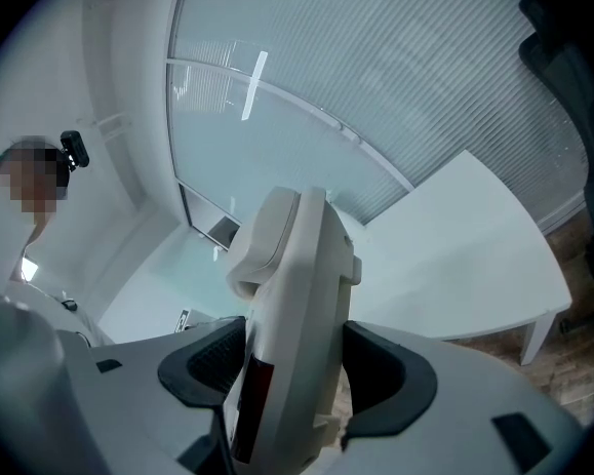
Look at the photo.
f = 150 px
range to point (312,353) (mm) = 71
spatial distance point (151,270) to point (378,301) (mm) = 2316
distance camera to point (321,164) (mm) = 713
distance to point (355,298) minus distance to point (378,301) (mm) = 107
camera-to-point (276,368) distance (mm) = 62
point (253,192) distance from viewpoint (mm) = 1016
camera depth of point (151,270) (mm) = 1464
